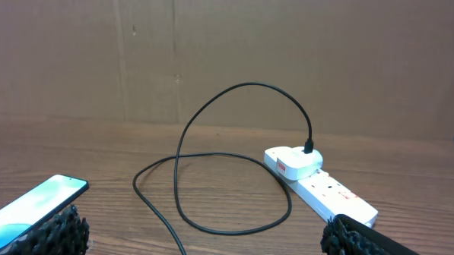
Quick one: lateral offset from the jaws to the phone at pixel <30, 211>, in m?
0.258 left
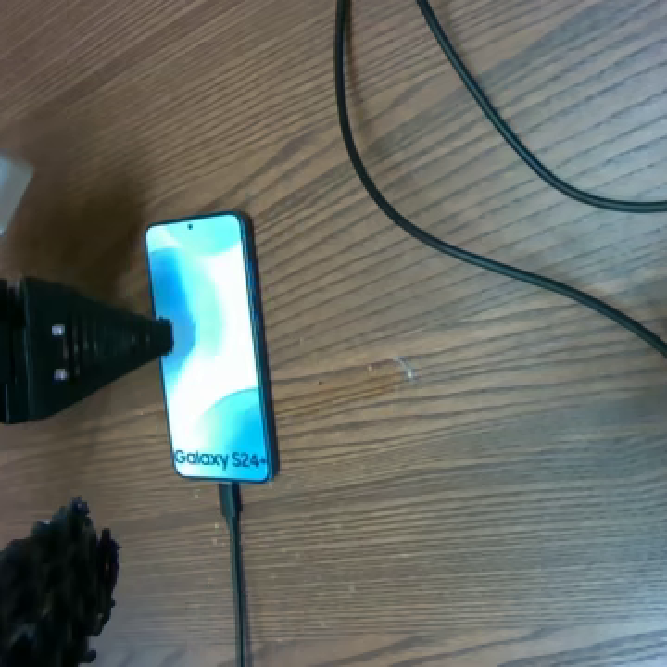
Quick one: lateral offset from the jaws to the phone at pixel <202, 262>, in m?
0.126 left
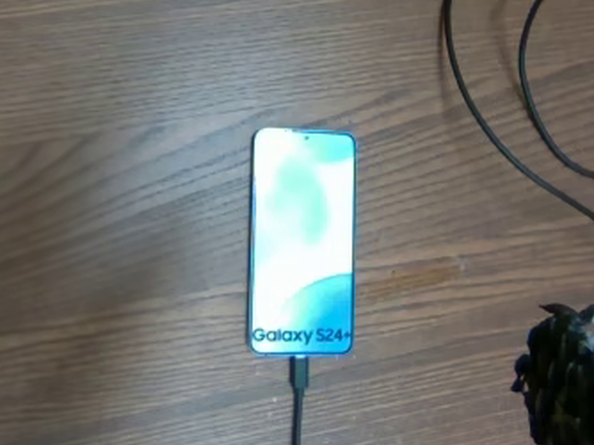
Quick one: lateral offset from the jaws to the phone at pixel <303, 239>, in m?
0.063 right
